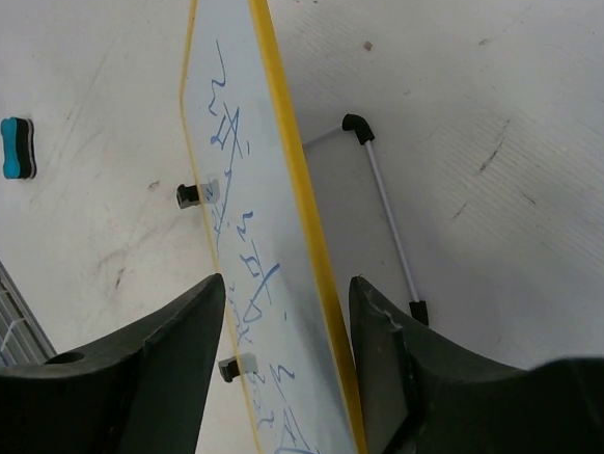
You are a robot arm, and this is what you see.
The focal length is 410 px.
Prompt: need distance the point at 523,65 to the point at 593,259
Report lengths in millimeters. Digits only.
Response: 116

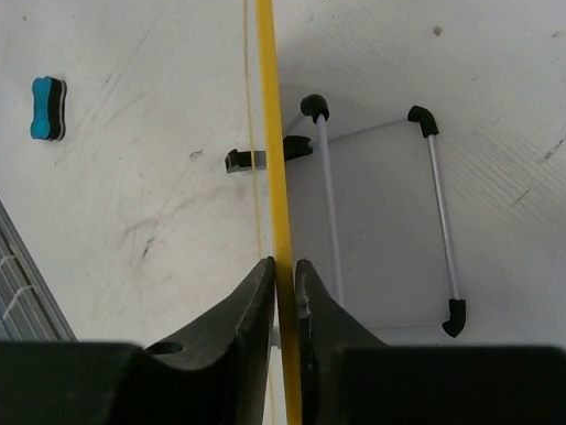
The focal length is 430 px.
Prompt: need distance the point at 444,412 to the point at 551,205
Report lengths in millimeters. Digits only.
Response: 276

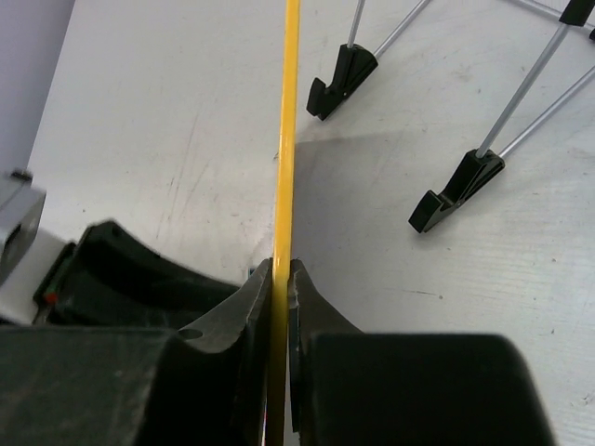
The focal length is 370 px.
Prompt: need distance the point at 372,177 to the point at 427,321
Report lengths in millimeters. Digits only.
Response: 123

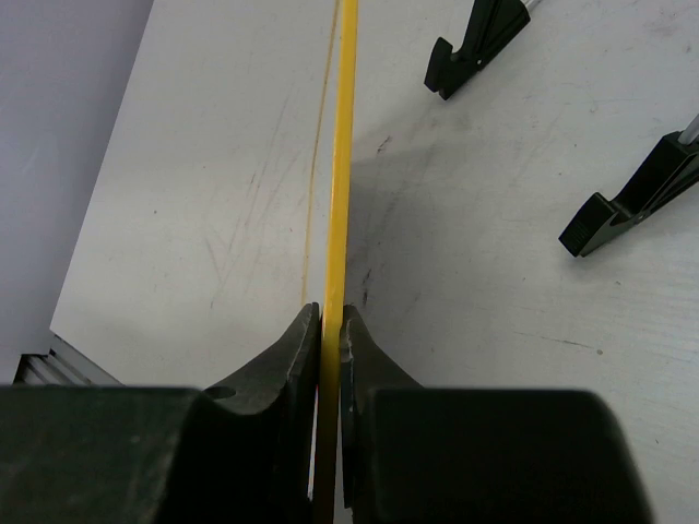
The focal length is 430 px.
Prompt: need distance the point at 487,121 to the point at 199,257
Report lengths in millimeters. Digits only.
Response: 316

